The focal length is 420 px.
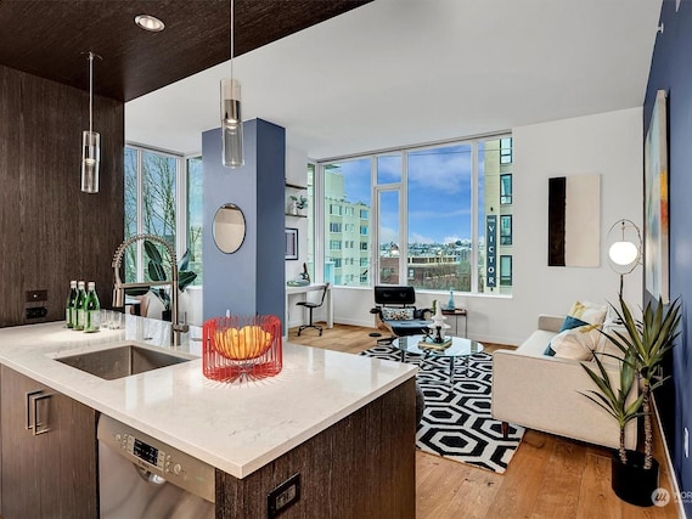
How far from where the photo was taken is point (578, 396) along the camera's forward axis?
2431 millimetres

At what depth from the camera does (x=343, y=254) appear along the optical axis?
23.3 feet

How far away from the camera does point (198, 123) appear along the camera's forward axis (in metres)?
5.19

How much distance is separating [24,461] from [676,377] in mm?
3026

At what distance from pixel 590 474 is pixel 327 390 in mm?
1925

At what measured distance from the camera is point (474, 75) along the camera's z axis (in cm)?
370

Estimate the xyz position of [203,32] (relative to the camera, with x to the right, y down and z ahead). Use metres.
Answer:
(-0.68, -1.09, 2.02)

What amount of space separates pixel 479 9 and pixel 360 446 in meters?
2.73

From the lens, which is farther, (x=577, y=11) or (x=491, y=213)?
(x=491, y=213)

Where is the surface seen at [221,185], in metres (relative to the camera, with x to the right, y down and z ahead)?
(-1.58, -0.94, 5.37)

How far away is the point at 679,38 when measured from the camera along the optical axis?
2.12m

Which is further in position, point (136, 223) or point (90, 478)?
point (136, 223)

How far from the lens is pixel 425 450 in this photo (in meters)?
2.61

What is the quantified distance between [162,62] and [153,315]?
4.53 m

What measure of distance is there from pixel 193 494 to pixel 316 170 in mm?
6620

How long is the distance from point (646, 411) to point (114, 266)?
2.59 meters

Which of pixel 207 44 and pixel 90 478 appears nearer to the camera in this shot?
pixel 90 478

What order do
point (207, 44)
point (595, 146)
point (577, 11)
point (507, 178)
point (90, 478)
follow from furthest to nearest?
point (507, 178) → point (595, 146) → point (577, 11) → point (207, 44) → point (90, 478)

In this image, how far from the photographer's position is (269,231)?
205 inches

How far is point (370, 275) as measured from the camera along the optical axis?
6787 mm

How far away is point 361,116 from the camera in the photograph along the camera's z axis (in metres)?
4.87

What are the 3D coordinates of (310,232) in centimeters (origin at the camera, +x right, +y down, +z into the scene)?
(-60, -46, 723)

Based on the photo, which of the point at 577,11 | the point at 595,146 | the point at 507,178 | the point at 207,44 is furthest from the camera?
the point at 507,178
